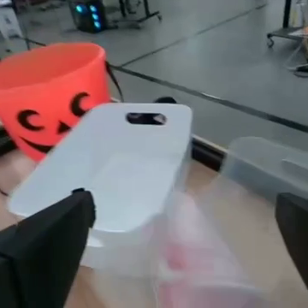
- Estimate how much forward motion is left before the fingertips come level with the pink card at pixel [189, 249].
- 13 cm.
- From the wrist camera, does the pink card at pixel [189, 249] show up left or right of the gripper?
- Right.
